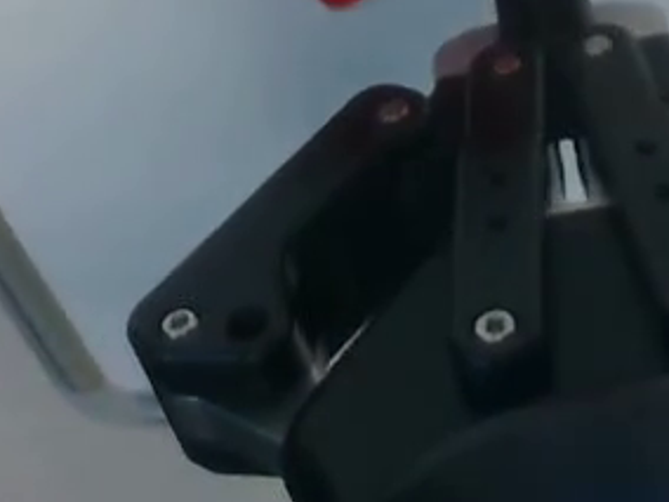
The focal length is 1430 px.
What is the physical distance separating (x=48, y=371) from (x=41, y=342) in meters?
0.020

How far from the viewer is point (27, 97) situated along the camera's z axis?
1.223 ft

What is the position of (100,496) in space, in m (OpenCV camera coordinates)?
(-0.088, 0.092, 0.546)

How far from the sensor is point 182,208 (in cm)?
39.7

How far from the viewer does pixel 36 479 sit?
545 millimetres

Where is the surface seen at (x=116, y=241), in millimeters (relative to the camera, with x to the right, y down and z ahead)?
(-63, -3, 415)

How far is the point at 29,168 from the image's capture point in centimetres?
39.5

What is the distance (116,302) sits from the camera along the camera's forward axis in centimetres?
44.0

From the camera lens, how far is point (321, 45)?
0.339 meters

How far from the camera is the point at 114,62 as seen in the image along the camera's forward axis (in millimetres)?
357

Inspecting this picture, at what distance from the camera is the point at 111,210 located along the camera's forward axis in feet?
1.325

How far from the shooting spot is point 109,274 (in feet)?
1.407

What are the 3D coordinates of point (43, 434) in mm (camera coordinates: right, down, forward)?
(-103, 65, 517)
